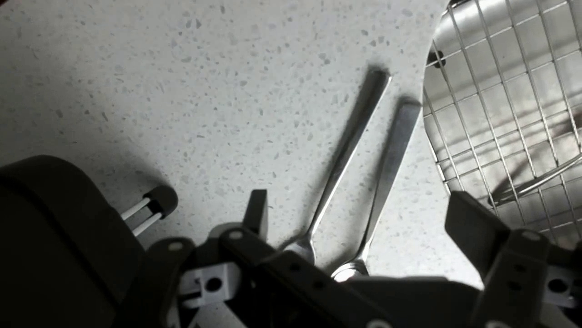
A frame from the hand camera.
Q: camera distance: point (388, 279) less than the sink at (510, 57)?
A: yes
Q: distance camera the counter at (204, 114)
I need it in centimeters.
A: approx. 21.2 cm
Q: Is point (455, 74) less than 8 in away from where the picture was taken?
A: no
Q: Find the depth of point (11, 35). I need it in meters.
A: approx. 0.215 m
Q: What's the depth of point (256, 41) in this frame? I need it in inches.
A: approx. 7.6 in
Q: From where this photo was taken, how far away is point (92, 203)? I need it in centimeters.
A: approx. 16.4 cm
